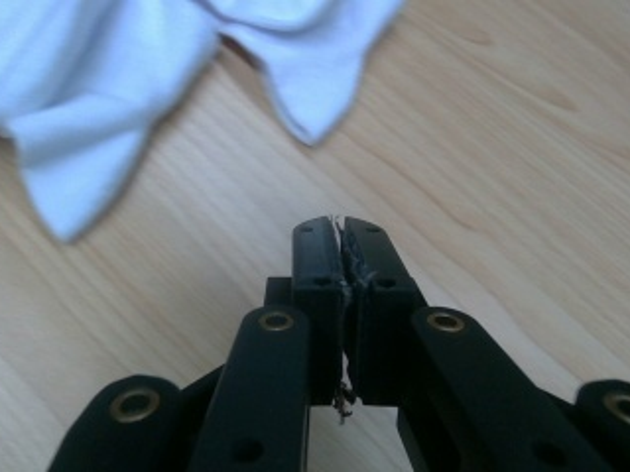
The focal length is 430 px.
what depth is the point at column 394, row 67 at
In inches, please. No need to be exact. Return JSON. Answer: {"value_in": 8}
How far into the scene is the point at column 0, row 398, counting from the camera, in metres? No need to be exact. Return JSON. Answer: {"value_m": 0.11}
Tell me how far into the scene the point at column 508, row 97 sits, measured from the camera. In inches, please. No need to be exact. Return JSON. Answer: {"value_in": 8}
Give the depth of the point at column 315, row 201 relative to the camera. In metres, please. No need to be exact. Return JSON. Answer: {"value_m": 0.16}
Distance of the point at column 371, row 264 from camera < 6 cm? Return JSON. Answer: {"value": false}
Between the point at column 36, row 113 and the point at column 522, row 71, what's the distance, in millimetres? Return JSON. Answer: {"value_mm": 209}
